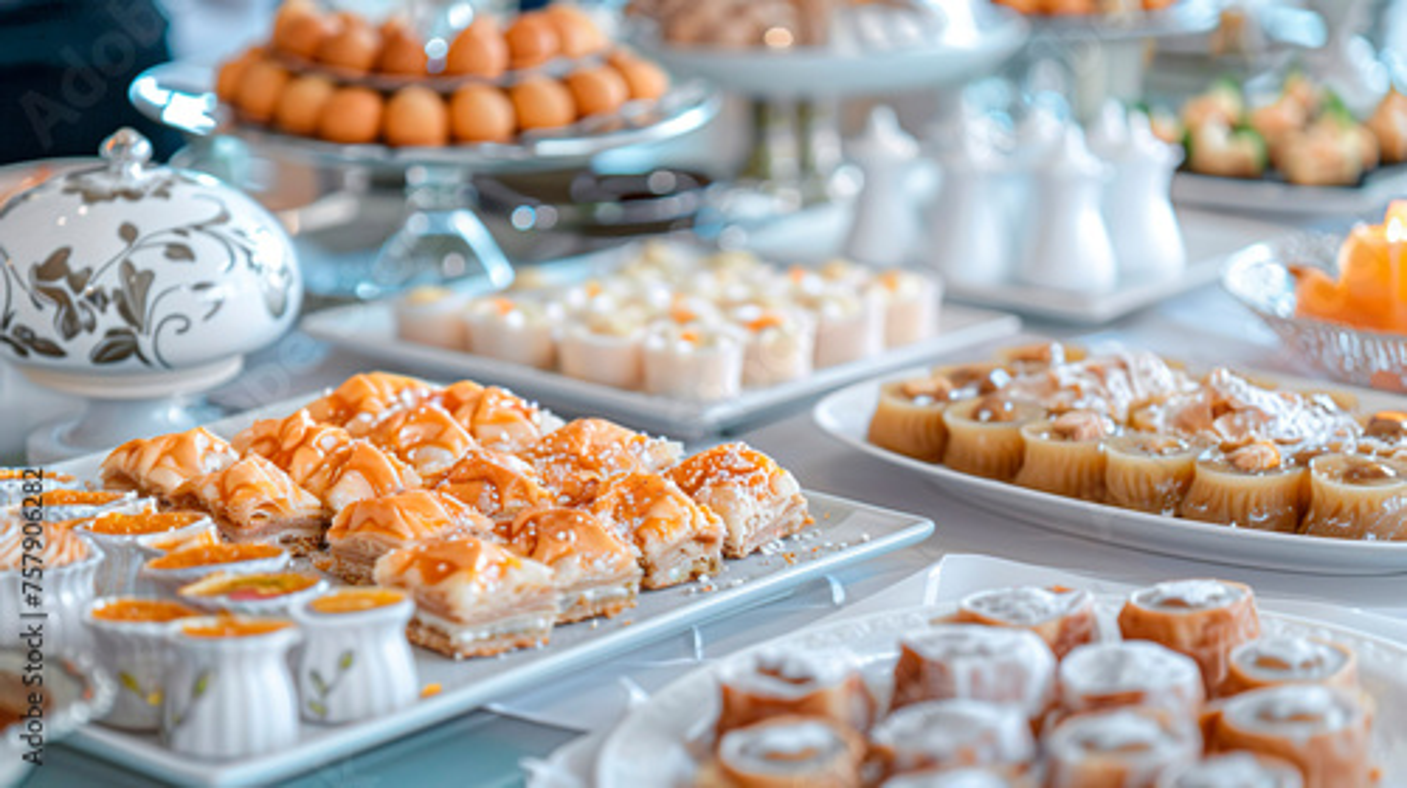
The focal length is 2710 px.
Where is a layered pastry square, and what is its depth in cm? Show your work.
Position in the image: (471, 595)
Endpoints: (375, 572), (555, 617)
Span in pixels = sqrt((555 - 375)**2 + (617 - 572)**2) = 186 px
Actual span ~ 5.9 cm
Depth = focal length * actual span / span in pixels = 2710 * 5.9 / 186 = 86.0 cm
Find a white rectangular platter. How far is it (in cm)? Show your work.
Position in the image: (637, 403)
Endpoints: (305, 330), (1014, 330)
Span in pixels = 1014 - 305 = 709 px
Actual span ~ 31.2 cm
Depth = focal length * actual span / span in pixels = 2710 * 31.2 / 709 = 119.3 cm
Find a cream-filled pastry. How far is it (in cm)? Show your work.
Position in the image: (977, 668)
Endpoints: (896, 665), (1053, 671)
Span in pixels = sqrt((1053 - 896)**2 + (671 - 665)**2) = 157 px
Actual span ~ 4.5 cm
Depth = focal length * actual span / span in pixels = 2710 * 4.5 / 157 = 77.7 cm
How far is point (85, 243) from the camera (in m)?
1.051
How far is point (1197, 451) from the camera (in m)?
0.995
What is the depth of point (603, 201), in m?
1.571
